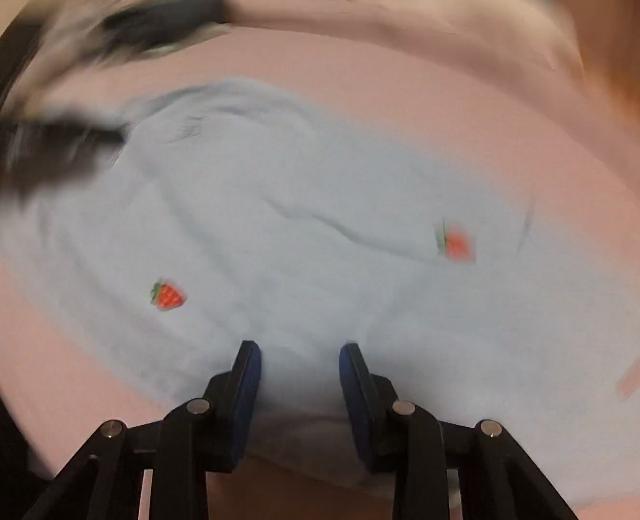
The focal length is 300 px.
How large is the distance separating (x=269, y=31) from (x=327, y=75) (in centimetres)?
19.8

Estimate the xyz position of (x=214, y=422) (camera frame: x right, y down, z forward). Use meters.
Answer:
(-0.028, 0.044, 0.069)

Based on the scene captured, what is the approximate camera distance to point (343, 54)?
0.234 metres

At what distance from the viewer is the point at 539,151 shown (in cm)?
16.5

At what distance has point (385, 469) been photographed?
63 millimetres

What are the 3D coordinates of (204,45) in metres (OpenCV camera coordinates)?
(-0.127, -0.250, 0.262)

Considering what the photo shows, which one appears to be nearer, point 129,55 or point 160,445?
point 160,445

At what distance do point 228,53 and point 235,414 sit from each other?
0.298 m

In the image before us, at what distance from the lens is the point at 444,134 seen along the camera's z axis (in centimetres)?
15.8

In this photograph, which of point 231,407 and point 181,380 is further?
point 181,380

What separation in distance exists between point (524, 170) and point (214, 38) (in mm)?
359

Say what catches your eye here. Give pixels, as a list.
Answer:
- pants (300, 215)

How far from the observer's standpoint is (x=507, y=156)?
6.10 inches

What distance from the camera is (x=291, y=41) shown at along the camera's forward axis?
10.22 inches

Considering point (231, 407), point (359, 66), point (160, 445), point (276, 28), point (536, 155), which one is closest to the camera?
point (160, 445)

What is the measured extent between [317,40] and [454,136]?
217 millimetres

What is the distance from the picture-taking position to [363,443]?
0.072 m

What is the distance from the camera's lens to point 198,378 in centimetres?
10.6
